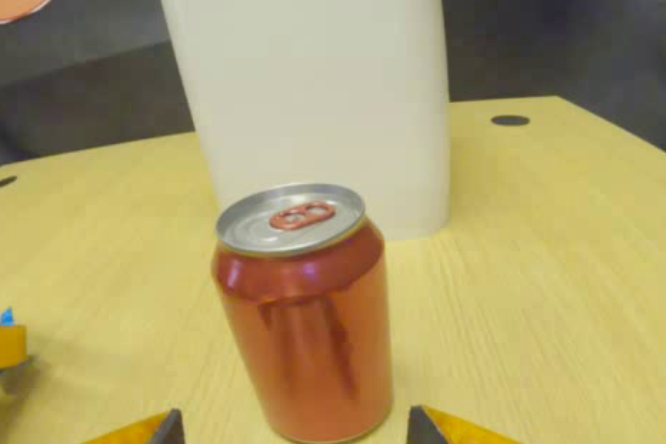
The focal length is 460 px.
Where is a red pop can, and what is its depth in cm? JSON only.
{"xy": [300, 250], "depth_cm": 14.7}
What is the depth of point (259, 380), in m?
0.173
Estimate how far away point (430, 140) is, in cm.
30.2
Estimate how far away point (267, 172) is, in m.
0.324
